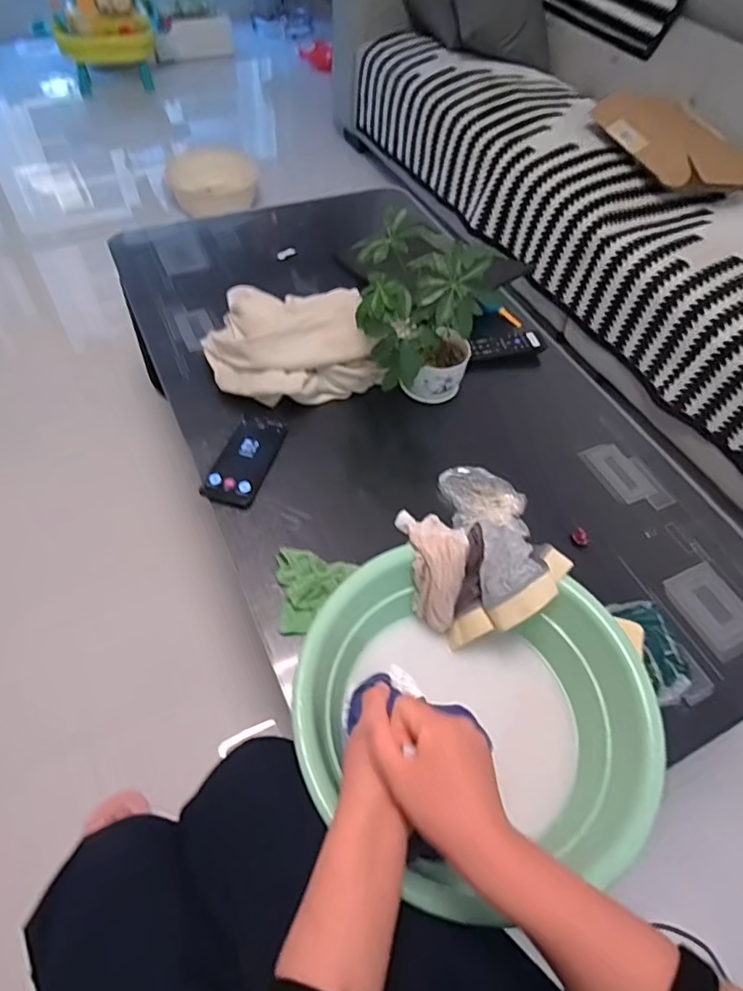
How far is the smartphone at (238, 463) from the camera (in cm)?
83.7
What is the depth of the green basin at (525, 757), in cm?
59.1
